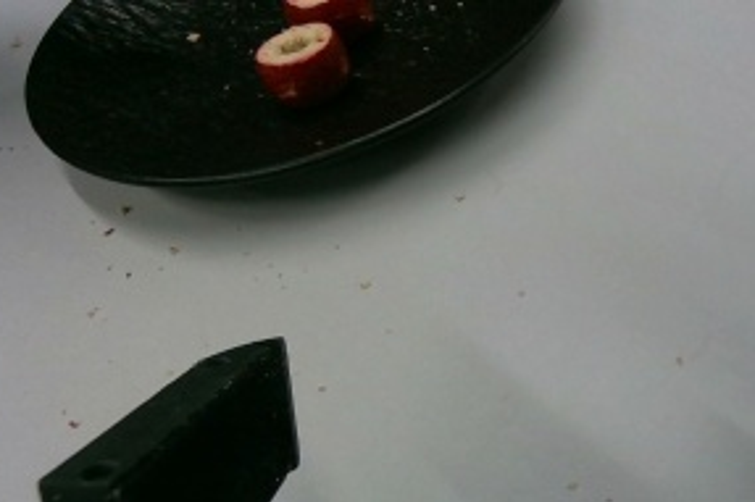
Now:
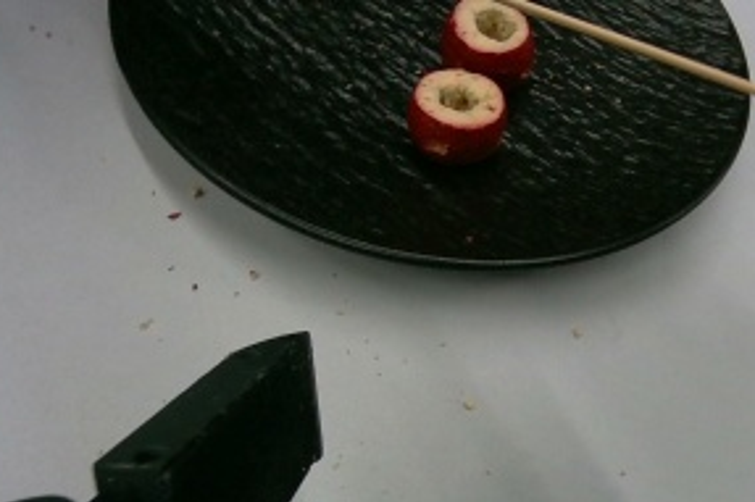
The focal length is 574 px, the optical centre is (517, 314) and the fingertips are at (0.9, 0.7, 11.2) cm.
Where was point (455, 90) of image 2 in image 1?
[292, 41]
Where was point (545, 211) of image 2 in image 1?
[393, 104]
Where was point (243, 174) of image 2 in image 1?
[132, 166]
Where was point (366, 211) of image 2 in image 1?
[235, 156]
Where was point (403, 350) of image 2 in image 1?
[303, 262]
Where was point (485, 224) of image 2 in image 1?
[340, 130]
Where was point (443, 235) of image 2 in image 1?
[299, 148]
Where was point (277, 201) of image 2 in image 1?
[162, 172]
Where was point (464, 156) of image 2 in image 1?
[315, 91]
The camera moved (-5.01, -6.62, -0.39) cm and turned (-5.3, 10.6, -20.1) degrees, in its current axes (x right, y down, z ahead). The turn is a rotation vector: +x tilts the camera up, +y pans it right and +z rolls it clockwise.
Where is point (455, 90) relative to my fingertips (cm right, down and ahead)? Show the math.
Same point in image 1: (292, 41)
Lens distortion: small
With the camera's turn undone = (292, 41) rotated by (5.3, -10.6, 20.1) degrees = (281, -144)
Disparity in y = -144 - 90 = -234 px
Pixels from centre = -144 - 314 = -458 px
Depth = (focal length × move down - pixels from centre × move ahead) / disparity = (574 × (-6.62) - (-458) × (-0.39)) / (-234) = (-3799.88 - 178.62) / (-234) = -3978.5 / (-234) = 17.0 cm
Right of the camera = (x - centre x) × depth / focal length = (455 - 517) × 17.0 / 574 = -1.8 cm
Down from the camera = (y - centre y) × depth / focal length = (90 - 314) × 17.0 / 574 = -6.6 cm
From the fingertips = (right, down, depth) - fingertips = (-1.8, -6.6, 17.0) - (0.9, 0.7, 11.2) = (-2.7, -7.3, 5.8) cm
Would the fingertips close on that exact spot? no
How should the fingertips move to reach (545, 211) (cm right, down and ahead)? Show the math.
Same point in image 1: (393, 104)
Lens distortion: small
With the camera's turn undone = (393, 104) rotated by (5.3, -10.6, 20.1) degrees = (369, -22)
Disparity in y = -22 - 211 = -233 px
Pixels from centre = -22 - 314 = -336 px
Depth = (focal length × move down - pixels from centre × move ahead) / disparity = (574 × (-6.62) - (-336) × (-0.39)) / (-233) = (-3799.88 - 131.04) / (-233) = -3930.92 / (-233) = 16.9 cm
Right of the camera = (x - centre x) × depth / focal length = (545 - 517) × 16.9 / 574 = 0.8 cm
Down from the camera = (y - centre y) × depth / focal length = (211 - 314) × 16.9 / 574 = -3.0 cm
From the fingertips = (right, down, depth) - fingertips = (0.8, -3.0, 16.9) - (0.9, 0.7, 11.2) = (-0.1, -3.7, 5.7) cm
Would the fingertips close on that exact spot? no
